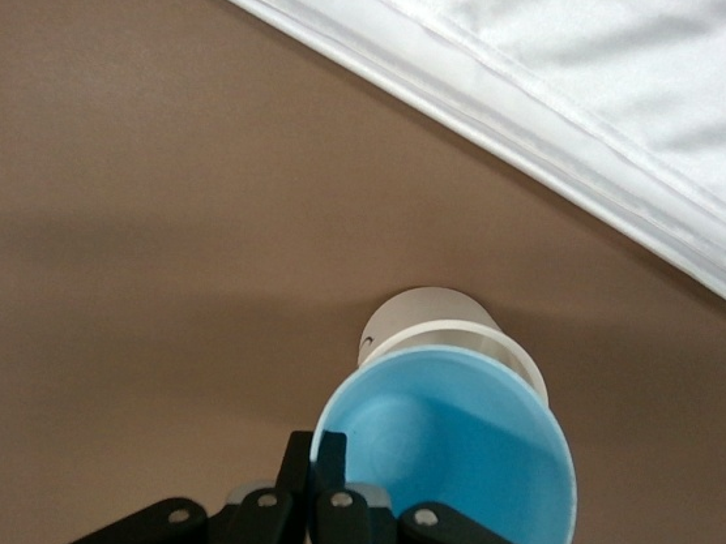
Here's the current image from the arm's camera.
Prompt: Compared to the point at (419,39), how much farther from the lens is the point at (77,488)?
A) 127 millimeters
B) 68 millimeters
Response: B

Prompt: Compared to the point at (374,436), how much farther from the lens is the point at (46,258)?
A) 90 millimeters
B) 153 millimeters
C) 53 millimeters
D) 262 millimeters
Response: A

Prompt: Range to the point at (718,342)?
A) 311 millimeters
B) 202 millimeters
C) 131 millimeters
D) 85 millimeters
Response: A

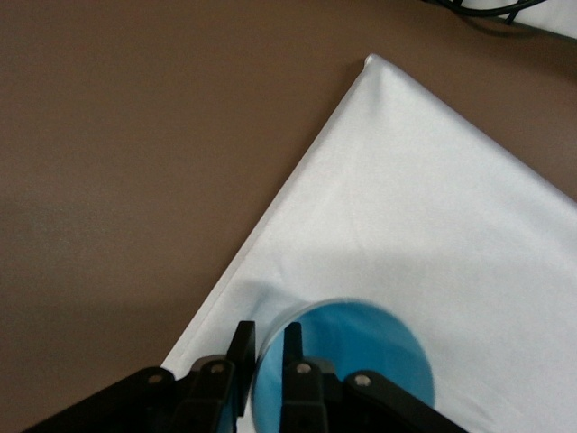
Prompt: Compared to the point at (152,178), how much farther from the lens is the point at (499,157)?
A) 113 millimeters
B) 40 millimeters
C) 67 millimeters
Response: B

Prompt: Compared to the point at (80,316), how much farther from the lens is the point at (554,338)?
A) 49 millimeters
B) 33 millimeters
Response: A

Prompt: Range to the point at (486,125)?
A) 258 millimeters
B) 86 millimeters
C) 149 millimeters
Response: A

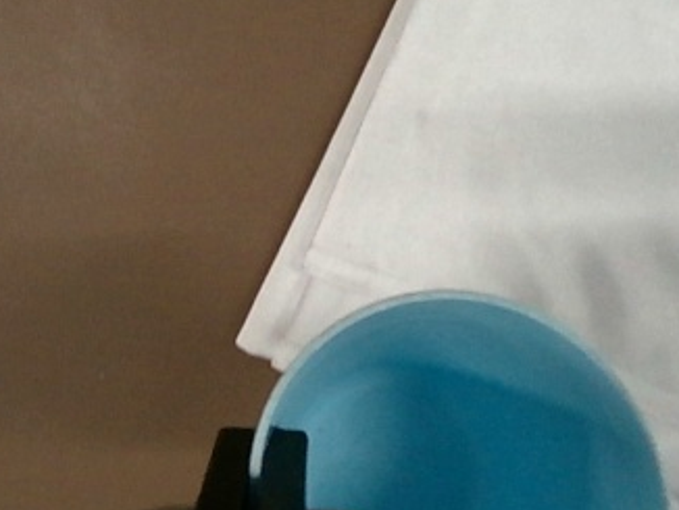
Prompt: Range to the point at (76,390)?
A) 152 millimeters
B) 105 millimeters
C) 319 millimeters
D) 220 millimeters
Response: C

